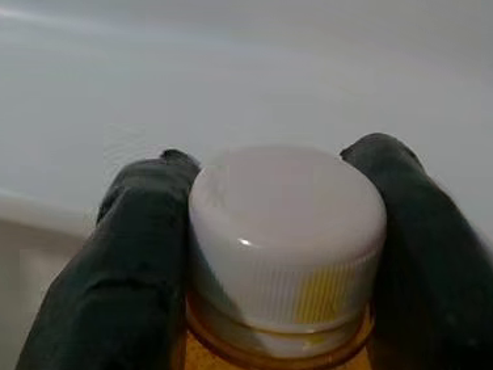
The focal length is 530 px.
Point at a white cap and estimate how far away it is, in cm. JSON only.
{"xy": [289, 222], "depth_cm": 6.9}
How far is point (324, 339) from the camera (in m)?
0.070
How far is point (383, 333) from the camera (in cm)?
7.4
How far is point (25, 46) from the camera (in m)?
0.160
